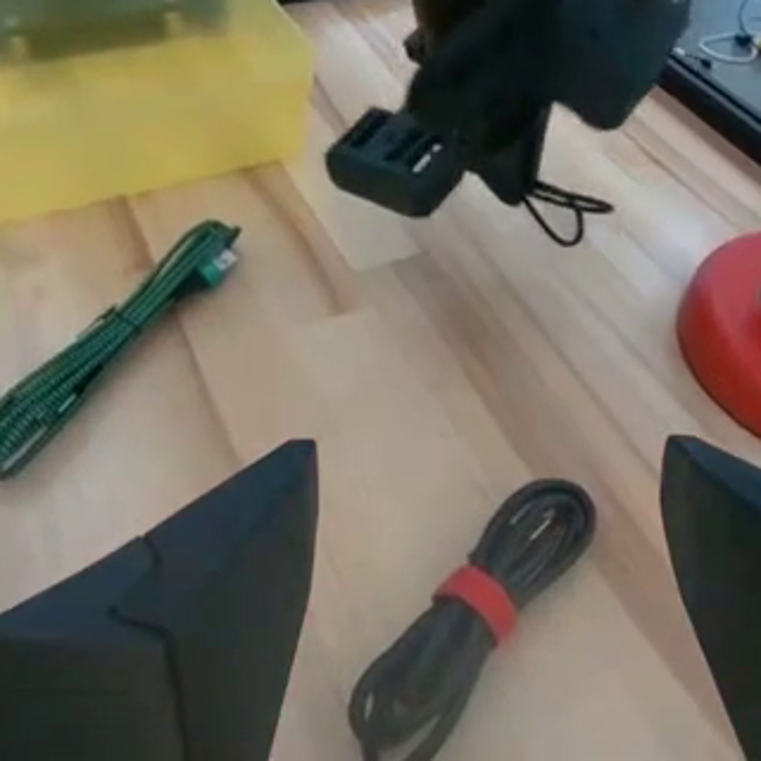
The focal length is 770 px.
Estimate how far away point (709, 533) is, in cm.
9.1
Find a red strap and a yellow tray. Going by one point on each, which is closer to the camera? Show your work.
Red strap: at (469, 583), depth ≈ 27.1 cm
Yellow tray: at (27, 86), depth ≈ 50.0 cm
Depths: 27.1 < 50.0
Closer: red strap
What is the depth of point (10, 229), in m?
0.414
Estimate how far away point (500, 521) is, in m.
0.296
